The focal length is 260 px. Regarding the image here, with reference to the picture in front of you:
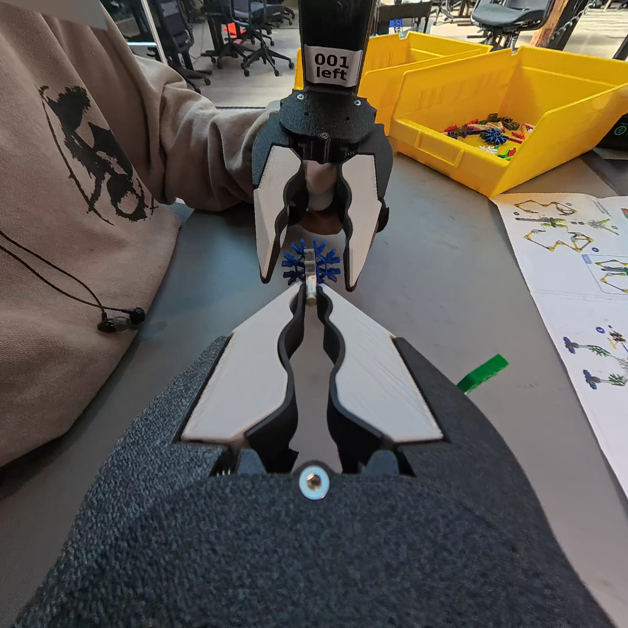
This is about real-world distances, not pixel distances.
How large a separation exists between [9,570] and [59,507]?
0.102 ft

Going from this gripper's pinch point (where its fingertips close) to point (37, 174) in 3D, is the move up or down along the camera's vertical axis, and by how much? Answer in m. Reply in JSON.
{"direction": "up", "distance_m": 0.087}

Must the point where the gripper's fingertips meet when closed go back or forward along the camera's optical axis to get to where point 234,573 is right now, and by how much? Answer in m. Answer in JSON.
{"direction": "back", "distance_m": 0.112}

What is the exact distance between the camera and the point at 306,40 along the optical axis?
6.65 inches

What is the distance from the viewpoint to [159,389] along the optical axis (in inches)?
8.36

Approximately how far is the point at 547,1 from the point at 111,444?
3976mm

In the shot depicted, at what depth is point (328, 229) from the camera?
0.867 feet

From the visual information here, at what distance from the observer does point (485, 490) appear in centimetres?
5.4

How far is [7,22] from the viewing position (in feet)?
0.612

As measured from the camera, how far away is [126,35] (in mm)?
2818

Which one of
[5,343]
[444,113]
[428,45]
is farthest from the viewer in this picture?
[428,45]

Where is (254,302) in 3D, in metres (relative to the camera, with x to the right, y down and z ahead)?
(-0.059, -0.011, 0.265)

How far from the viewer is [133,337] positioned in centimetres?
24.0

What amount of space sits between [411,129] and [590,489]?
453 mm

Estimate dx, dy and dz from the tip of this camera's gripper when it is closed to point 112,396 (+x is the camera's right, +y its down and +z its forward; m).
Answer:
(-0.161, 0.080, 0.057)

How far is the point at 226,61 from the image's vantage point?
12.111ft

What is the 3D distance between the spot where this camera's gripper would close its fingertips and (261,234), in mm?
57

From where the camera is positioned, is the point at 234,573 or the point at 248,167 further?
the point at 248,167

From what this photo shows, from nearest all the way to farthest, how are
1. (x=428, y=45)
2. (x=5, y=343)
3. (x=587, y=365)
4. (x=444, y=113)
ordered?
(x=5, y=343) → (x=587, y=365) → (x=444, y=113) → (x=428, y=45)

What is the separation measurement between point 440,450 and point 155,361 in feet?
0.771

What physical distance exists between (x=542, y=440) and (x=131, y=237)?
390mm

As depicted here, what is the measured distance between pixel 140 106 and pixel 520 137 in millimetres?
589

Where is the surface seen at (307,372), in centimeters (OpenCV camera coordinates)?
(-0.5, 4.9, 21.8)

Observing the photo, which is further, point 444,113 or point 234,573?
point 444,113

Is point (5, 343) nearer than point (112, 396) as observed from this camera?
Yes

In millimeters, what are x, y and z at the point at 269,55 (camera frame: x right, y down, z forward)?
(-562, -3237, 3294)

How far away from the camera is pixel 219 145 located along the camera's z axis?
0.319 m
